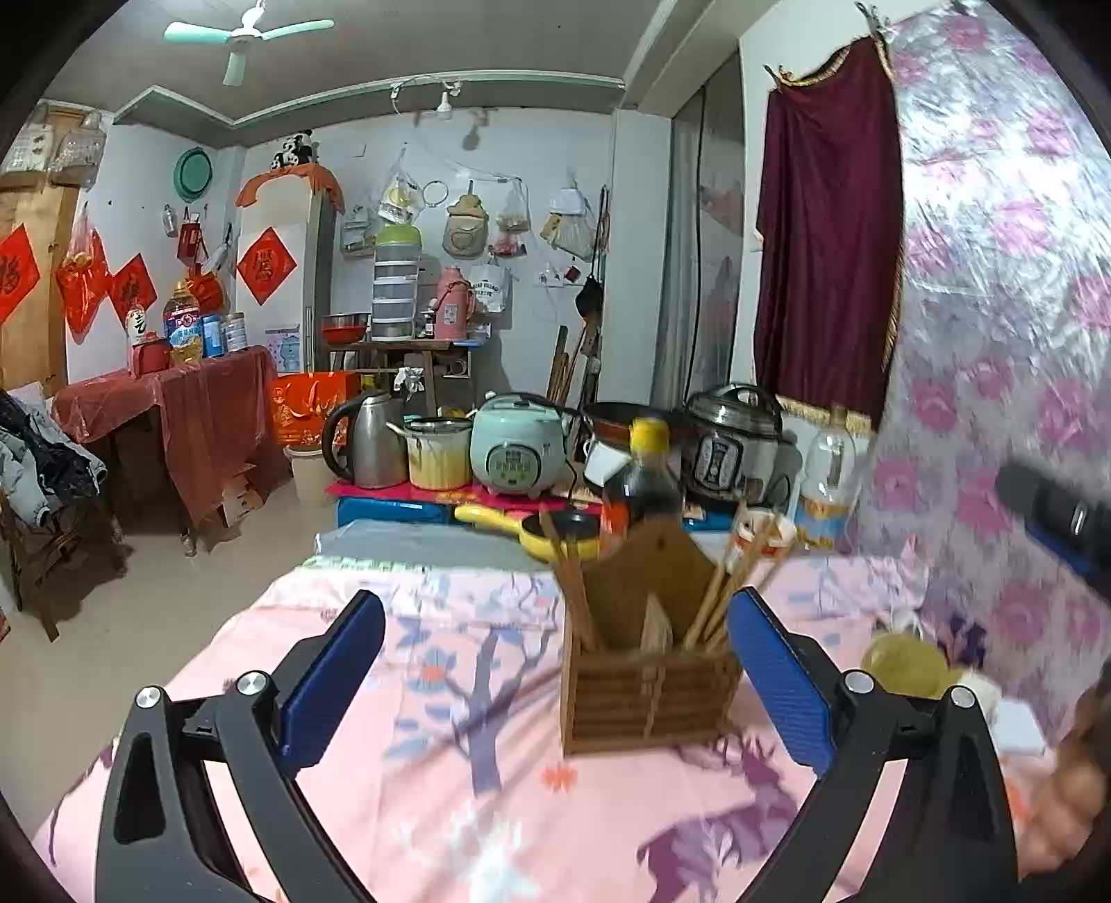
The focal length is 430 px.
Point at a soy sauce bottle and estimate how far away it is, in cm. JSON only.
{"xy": [642, 490], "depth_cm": 35.4}
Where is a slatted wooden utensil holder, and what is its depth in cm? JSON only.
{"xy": [623, 697], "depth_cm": 29.3}
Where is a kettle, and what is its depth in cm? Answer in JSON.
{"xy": [376, 453], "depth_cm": 93.3}
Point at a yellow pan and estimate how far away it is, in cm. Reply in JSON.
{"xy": [569, 522], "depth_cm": 75.1}
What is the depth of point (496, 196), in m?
2.010
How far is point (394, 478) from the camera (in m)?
0.972
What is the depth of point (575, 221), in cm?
206.6
